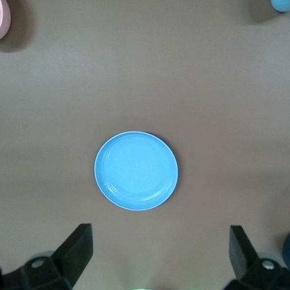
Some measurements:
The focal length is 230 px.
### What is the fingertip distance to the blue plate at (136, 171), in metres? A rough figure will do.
About 0.42 m

